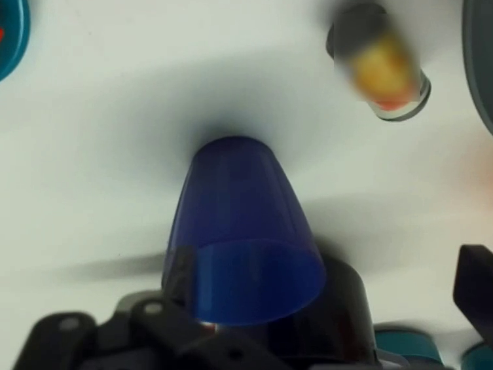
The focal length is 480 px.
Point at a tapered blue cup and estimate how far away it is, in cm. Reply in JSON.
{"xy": [239, 218], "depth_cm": 20.8}
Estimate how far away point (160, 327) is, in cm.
10.8
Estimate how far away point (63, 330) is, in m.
0.105
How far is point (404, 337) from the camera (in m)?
0.448
